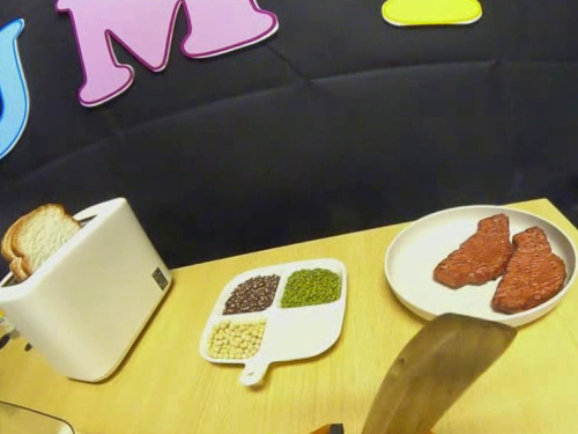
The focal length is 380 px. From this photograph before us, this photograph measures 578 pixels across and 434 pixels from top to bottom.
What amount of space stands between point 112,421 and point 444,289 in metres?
0.38

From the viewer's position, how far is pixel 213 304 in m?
0.45

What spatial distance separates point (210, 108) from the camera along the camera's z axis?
0.56 metres

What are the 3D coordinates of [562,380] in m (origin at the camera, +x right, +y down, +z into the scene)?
(0.197, 0.133, 0.193)

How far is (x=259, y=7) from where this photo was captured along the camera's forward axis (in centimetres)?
47.7

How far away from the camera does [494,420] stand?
0.623 ft

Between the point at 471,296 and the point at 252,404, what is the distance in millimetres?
230

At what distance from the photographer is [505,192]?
0.59 metres

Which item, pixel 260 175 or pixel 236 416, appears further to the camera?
pixel 260 175

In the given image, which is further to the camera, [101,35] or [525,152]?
[525,152]

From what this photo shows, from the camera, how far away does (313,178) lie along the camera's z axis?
603 mm

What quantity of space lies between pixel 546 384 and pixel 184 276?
1.610ft

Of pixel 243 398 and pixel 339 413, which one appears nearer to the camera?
pixel 339 413

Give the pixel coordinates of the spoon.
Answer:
[421,395]

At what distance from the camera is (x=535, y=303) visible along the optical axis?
258 millimetres

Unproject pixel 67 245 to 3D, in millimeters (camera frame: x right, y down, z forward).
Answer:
(-256, 26, 370)

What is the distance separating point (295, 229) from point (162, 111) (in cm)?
32.4

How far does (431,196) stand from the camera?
605 millimetres
